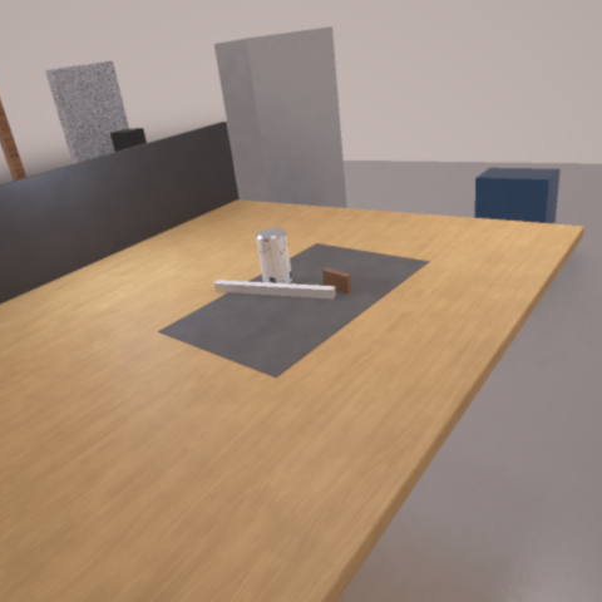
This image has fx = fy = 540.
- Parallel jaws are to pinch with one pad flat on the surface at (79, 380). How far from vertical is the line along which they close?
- 0 deg.
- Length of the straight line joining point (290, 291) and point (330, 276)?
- 91 millimeters.
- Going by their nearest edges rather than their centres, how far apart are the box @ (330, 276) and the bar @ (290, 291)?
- 17 millimeters.
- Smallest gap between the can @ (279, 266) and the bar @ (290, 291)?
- 12 millimeters.
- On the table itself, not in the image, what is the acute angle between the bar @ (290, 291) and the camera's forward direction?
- 66 deg.
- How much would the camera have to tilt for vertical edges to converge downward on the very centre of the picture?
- 64 deg.
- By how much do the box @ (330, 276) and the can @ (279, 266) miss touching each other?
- 82 millimeters.
